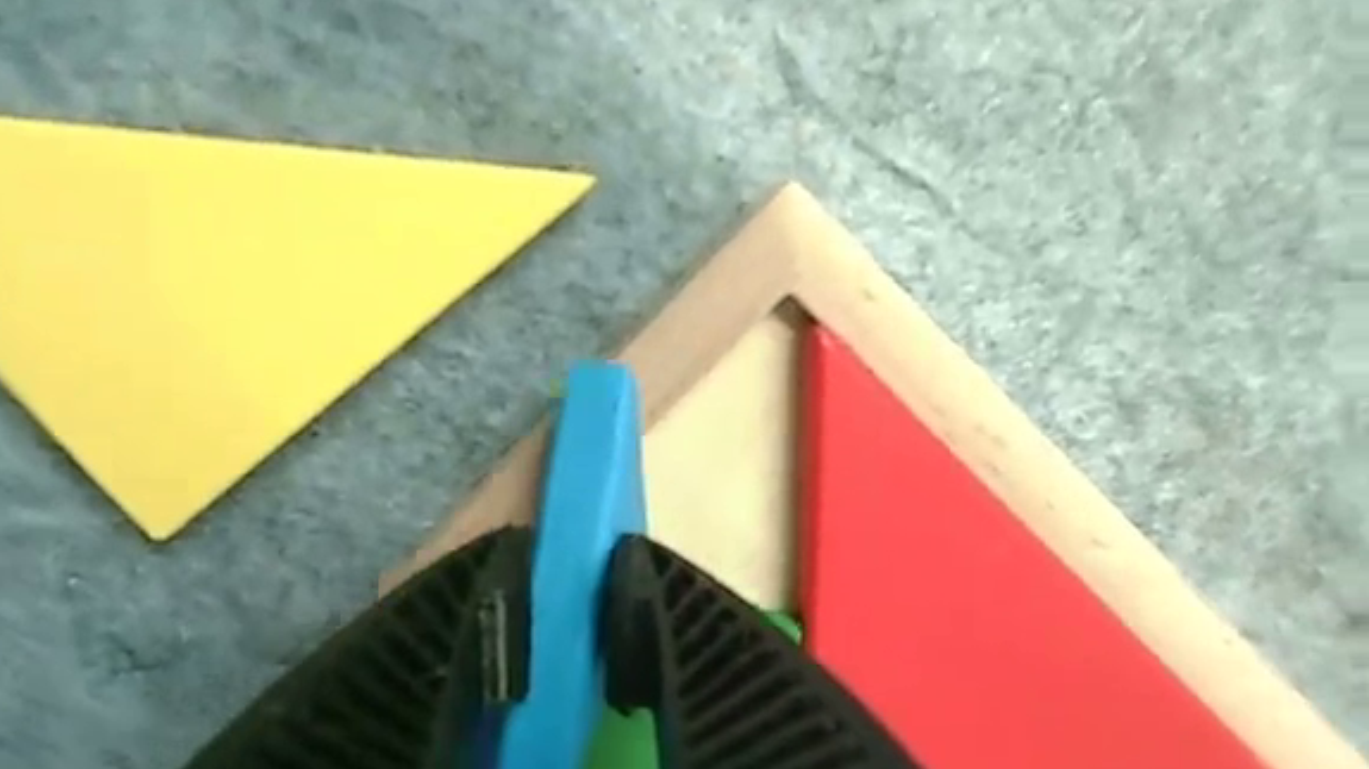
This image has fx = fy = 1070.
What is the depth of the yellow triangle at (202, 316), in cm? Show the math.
Physical span ≈ 4.6 cm
Endpoints: (182, 527), (220, 138)
Span in the image = √((220 − 182)² + (527 − 138)²) = 391 px
Distance from the camera = focal length × physical span ÷ span in the image = 1070 × 4.6 ÷ 391 = 12.6 cm
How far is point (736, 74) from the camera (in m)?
0.13
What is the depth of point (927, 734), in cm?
13.8
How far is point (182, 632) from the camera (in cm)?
14.3
